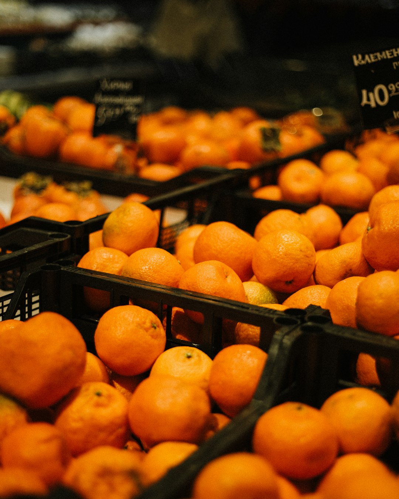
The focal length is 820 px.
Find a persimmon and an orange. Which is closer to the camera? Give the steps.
Persimmon: at (43, 135), depth ≈ 127.0 cm
Orange: at (296, 440), depth ≈ 65.7 cm
Comparison: 65.7 < 127.0
Closer: orange
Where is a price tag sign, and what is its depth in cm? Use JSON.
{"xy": [118, 107], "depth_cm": 126.1}
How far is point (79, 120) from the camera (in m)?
1.37
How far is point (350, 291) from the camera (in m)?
0.77
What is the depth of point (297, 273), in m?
0.83
